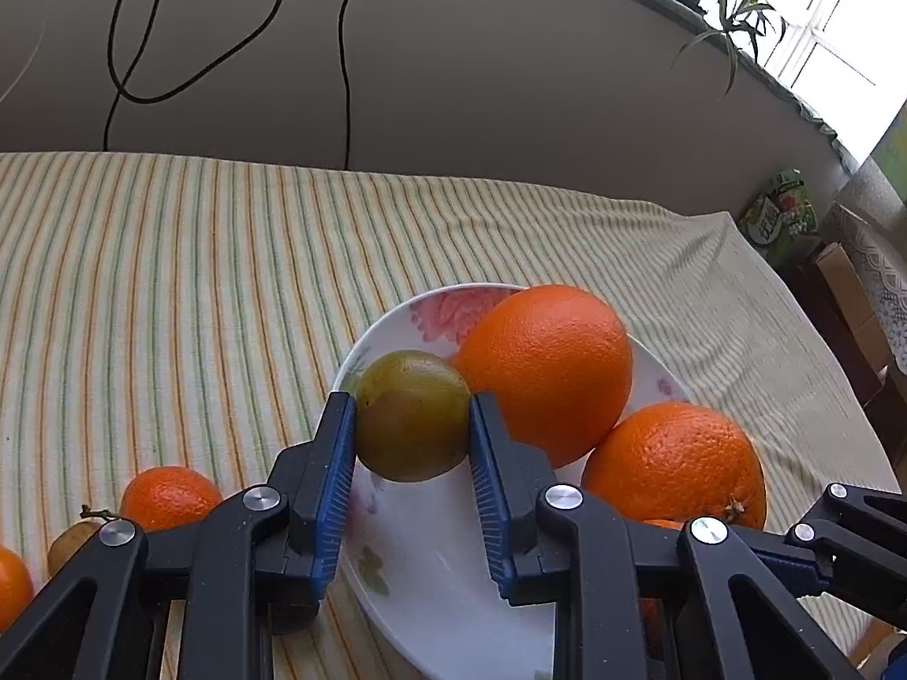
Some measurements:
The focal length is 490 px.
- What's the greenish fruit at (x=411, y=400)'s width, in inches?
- Close to 1.1 inches.
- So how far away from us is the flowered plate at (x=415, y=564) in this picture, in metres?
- Somewhere near 0.130 metres.
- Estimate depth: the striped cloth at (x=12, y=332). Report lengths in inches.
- Looks like 5.8 inches.
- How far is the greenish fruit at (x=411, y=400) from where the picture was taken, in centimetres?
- The depth is 11.1 centimetres.
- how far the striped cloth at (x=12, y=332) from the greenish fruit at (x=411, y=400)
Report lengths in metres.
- It's about 0.168 metres.
